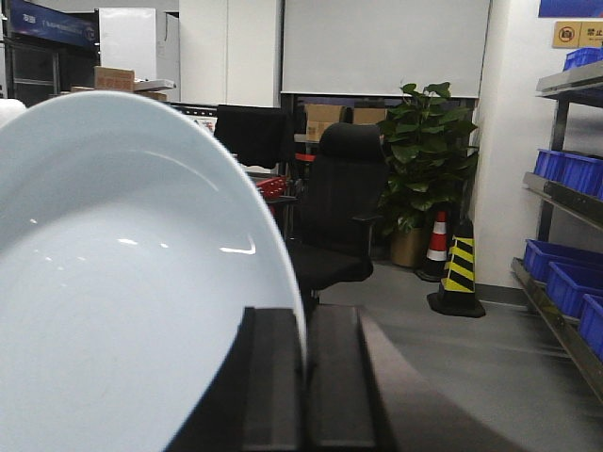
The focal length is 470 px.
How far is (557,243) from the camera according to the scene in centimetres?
269.9

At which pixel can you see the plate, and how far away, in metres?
(123, 283), 0.162 metres

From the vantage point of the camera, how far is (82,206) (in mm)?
174

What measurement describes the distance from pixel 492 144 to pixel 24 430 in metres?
2.888

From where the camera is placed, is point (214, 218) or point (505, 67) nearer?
point (214, 218)

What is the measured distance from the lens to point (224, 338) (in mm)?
150

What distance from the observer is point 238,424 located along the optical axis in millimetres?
74

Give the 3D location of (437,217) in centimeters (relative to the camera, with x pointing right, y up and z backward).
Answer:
(92.1, -5.7, -312.4)

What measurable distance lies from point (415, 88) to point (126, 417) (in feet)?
11.025

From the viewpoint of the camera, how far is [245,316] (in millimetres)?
105

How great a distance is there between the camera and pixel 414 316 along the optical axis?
2646 mm

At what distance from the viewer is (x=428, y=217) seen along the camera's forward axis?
319.5 centimetres

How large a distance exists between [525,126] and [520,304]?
3.458ft

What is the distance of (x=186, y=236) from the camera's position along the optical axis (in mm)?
161

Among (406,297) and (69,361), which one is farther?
(406,297)

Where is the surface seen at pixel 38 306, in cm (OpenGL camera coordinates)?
(-9.2, -3.4, -16.6)

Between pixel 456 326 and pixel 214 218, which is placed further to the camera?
pixel 456 326

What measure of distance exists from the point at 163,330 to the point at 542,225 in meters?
2.844
